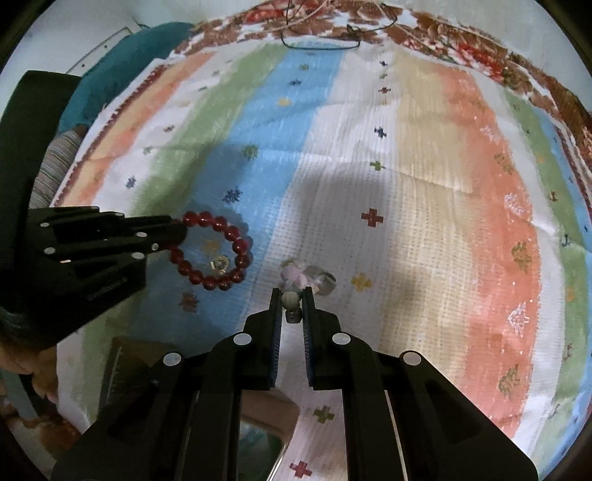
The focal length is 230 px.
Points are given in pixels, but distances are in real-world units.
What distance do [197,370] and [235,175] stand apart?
21.2cm

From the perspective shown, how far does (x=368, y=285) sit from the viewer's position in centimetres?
17.3

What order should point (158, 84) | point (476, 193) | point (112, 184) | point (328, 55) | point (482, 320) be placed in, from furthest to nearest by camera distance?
point (158, 84) → point (328, 55) → point (112, 184) → point (476, 193) → point (482, 320)

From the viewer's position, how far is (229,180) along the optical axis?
0.236 m

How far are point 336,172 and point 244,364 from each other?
19.3 centimetres

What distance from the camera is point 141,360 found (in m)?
0.112

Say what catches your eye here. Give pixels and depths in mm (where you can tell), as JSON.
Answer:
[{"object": "teal cushion", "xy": [121, 74]}, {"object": "glossy lid", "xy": [264, 437]}, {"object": "pale bead bracelet", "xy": [300, 279]}, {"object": "brown box", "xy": [127, 365], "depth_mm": 112}, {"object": "small clear ring", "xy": [218, 263]}]

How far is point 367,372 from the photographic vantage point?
6.0 centimetres

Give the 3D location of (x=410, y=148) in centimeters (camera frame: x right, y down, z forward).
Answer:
(13.0, -10.6, 21.9)

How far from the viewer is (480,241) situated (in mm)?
170

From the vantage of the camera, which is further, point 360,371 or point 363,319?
point 363,319

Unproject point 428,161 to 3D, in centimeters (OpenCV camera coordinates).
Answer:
(14.7, -8.8, 20.9)

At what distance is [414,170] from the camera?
207 millimetres

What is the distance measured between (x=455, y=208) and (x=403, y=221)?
0.065 metres

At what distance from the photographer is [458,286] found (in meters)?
0.160

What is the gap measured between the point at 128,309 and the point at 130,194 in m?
0.163

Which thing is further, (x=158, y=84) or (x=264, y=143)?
(x=158, y=84)

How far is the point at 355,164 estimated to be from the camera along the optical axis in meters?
0.218
